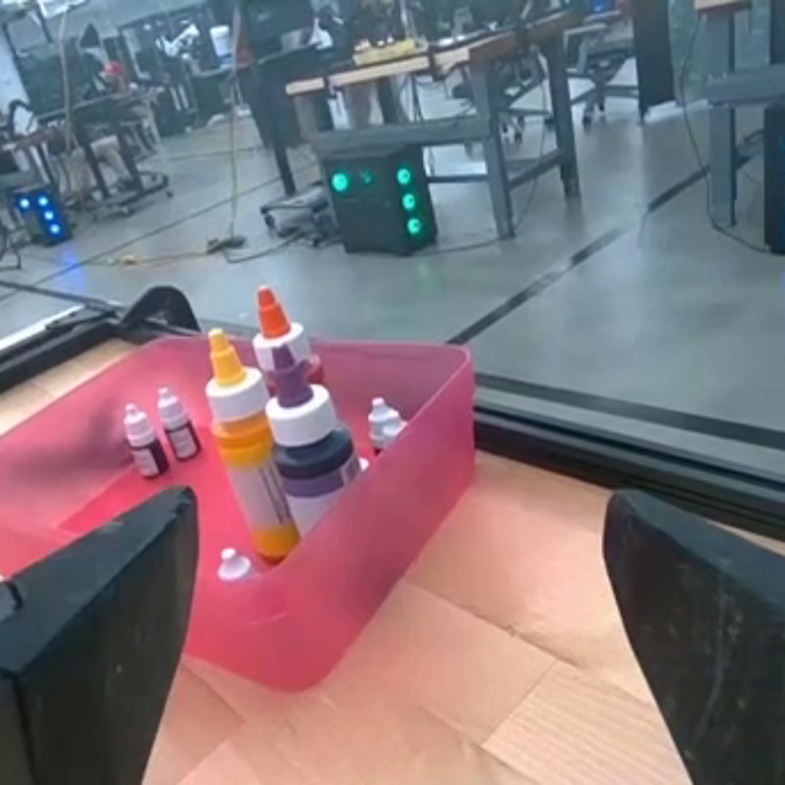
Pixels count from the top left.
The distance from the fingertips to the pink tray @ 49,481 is 401 mm.
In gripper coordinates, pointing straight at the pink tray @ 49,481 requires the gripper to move down.
